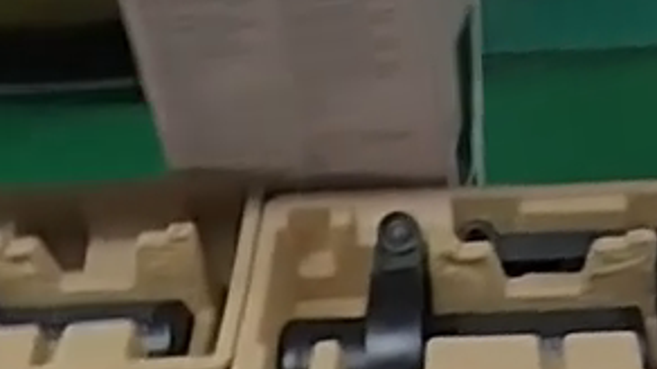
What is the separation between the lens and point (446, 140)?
0.666 meters

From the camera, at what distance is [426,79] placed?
2.110 feet

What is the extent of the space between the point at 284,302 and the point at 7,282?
0.468 feet

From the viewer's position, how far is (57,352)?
1.925 ft

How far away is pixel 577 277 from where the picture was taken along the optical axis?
0.625m

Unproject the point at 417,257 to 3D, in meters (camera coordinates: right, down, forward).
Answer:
(0.043, 0.035, 0.619)

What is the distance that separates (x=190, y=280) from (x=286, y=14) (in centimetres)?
14.2

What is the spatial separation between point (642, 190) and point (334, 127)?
16.1 centimetres

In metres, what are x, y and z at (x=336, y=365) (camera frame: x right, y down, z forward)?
(0.004, 0.079, 0.557)

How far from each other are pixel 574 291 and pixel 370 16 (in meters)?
0.168

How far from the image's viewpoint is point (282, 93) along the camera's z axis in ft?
2.149

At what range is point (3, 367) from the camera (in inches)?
23.02

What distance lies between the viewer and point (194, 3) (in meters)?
0.632

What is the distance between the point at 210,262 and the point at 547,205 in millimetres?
176

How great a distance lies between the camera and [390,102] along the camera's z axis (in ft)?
2.140

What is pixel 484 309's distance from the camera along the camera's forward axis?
616mm

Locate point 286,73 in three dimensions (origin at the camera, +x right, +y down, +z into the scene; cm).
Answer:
(-2.0, -5.6, 64.9)

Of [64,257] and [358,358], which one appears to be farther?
[64,257]

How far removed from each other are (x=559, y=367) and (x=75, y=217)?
0.913 ft

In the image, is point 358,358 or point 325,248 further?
point 325,248
